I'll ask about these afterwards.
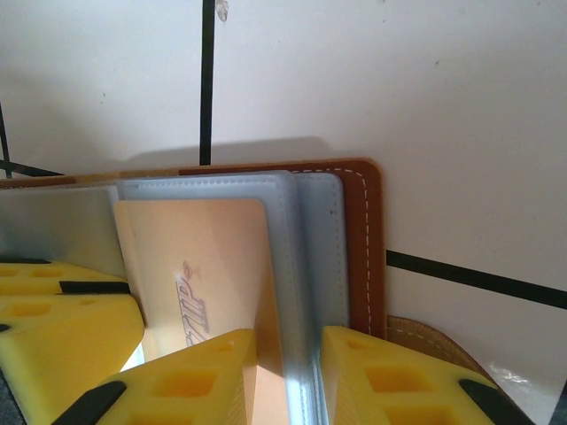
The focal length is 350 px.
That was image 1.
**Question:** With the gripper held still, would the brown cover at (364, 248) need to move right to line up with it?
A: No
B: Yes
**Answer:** A

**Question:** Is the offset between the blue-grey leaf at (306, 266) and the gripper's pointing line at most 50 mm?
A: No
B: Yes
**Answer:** B

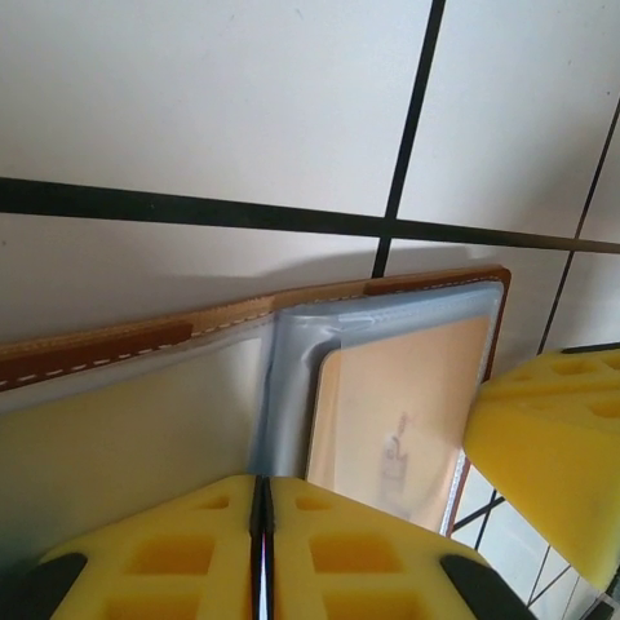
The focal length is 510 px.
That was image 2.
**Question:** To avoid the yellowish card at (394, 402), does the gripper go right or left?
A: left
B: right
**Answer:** A

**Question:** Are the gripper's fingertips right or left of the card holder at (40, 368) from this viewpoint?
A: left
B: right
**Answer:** B

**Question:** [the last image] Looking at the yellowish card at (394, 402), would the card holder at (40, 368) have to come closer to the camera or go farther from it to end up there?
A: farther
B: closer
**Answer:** A

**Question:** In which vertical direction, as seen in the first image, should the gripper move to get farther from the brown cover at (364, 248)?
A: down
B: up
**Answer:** A

